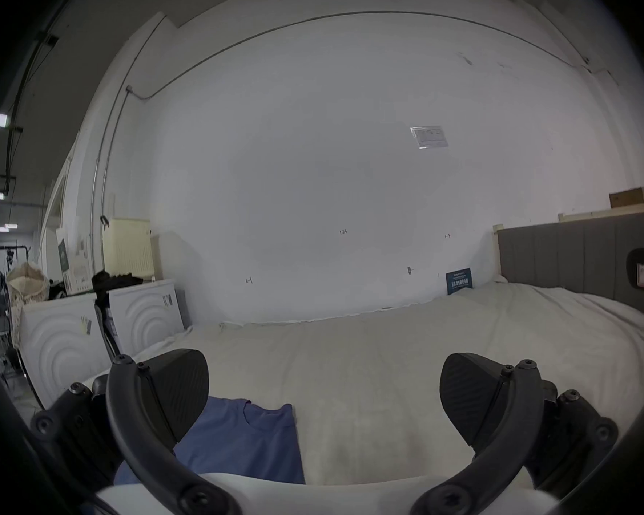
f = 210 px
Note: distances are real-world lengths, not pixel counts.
How far off is the spot at pixel <478, 195> from the spot at pixel <149, 204>? Tell me briefly.
The distance is about 103.5 inches.
Estimate the distance from the camera to the spot at pixel <149, 204>. Tell me briefly.
Looks like 57.0 inches.
what depth is the spot at pixel <216, 84> at
Tell me briefly.
Looks like 50.6 inches.
Is the spot at pixel <478, 195> in excess of 90 inches from the lens?
no
distance from camera to the spot at pixel <194, 363>? Tell me briefly.
It's 2.9 inches away.
